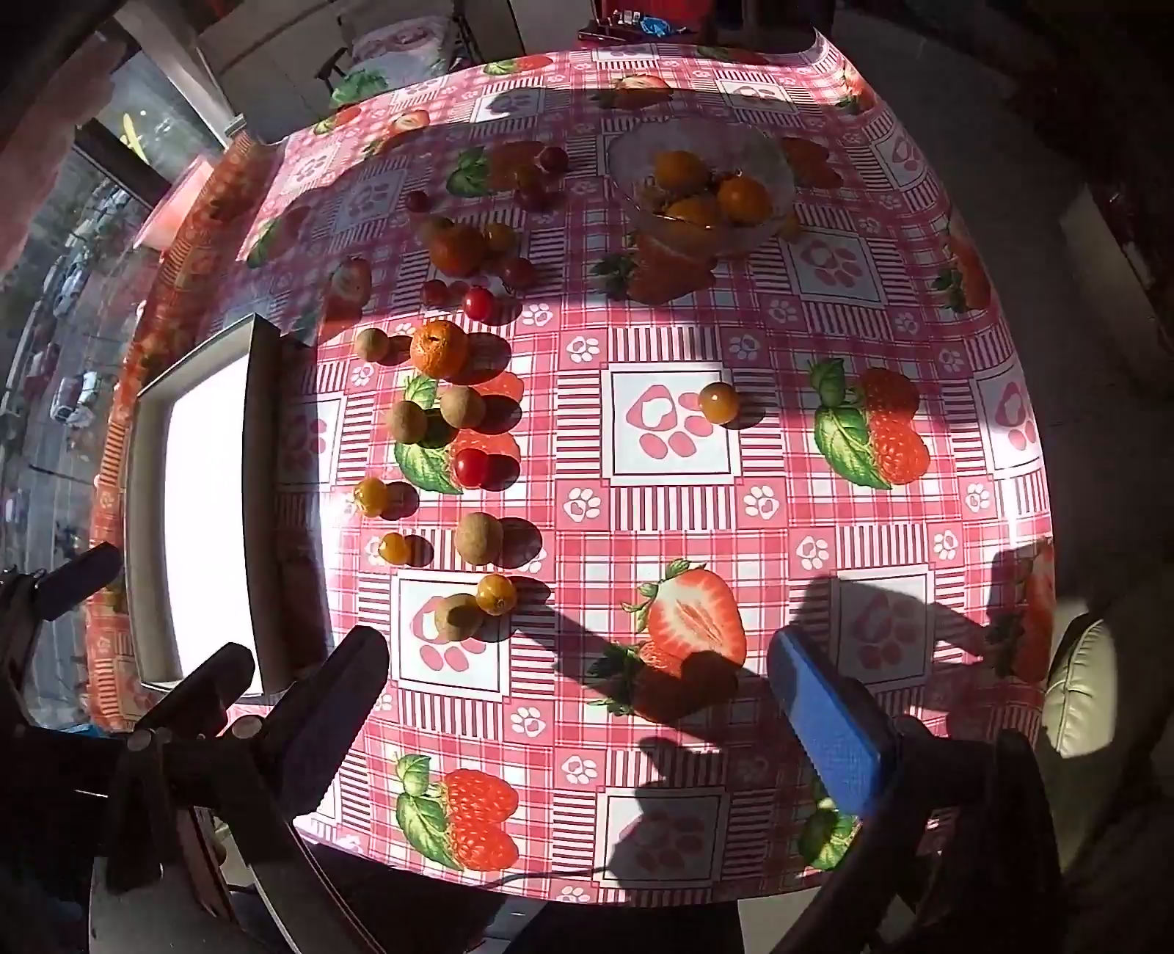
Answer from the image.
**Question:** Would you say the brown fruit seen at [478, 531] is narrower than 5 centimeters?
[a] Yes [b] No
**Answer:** a

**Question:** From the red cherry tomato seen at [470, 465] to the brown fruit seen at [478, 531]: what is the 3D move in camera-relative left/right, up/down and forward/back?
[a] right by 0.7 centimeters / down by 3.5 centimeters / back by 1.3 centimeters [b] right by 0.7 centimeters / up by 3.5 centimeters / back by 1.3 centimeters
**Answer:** a

